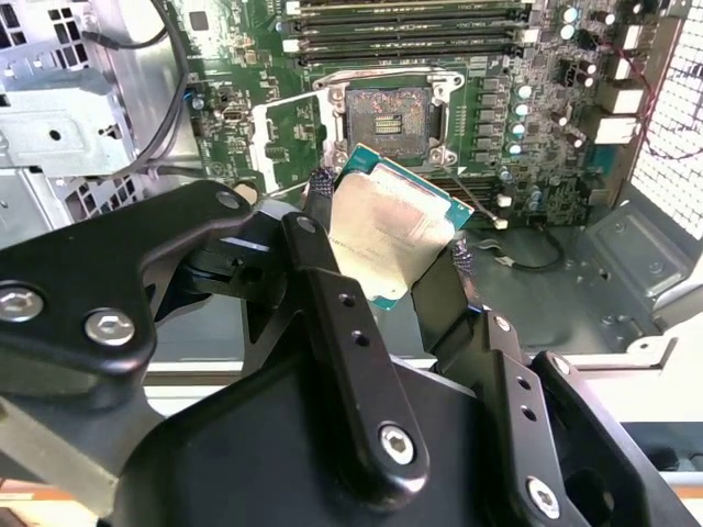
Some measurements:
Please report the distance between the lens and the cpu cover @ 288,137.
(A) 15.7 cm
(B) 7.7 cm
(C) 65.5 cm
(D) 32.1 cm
D
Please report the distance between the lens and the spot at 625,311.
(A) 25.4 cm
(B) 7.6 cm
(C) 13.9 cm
A
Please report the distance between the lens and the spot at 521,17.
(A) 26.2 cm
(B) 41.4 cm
A
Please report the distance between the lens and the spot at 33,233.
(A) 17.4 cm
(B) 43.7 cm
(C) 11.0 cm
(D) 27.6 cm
D
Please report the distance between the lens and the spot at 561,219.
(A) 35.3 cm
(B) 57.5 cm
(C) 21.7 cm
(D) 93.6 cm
A
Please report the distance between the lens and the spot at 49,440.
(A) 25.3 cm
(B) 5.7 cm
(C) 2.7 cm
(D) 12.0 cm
B
